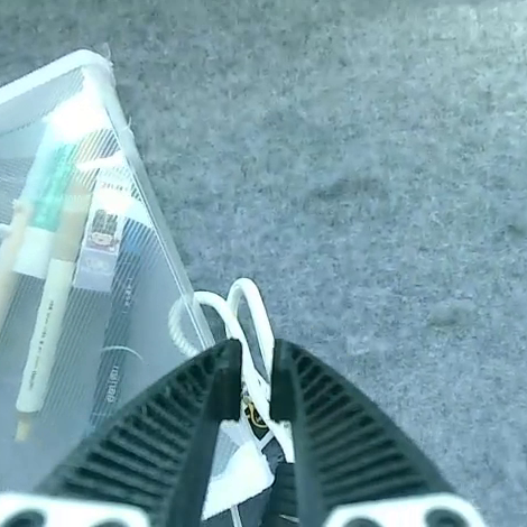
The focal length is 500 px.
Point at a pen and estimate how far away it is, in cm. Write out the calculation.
Location: (57, 285)
Edge pixels: (21, 440), (83, 172)
Span in the image = √((83 - 21)² + (440 - 172)²) = 275 px
True span ≈ 12.6 cm
Distance = focal length · true span / span in the image = 500 · 12.6 / 275 = 22.9 cm
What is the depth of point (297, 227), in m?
0.239
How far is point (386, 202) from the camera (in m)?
0.240
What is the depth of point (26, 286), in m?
0.239
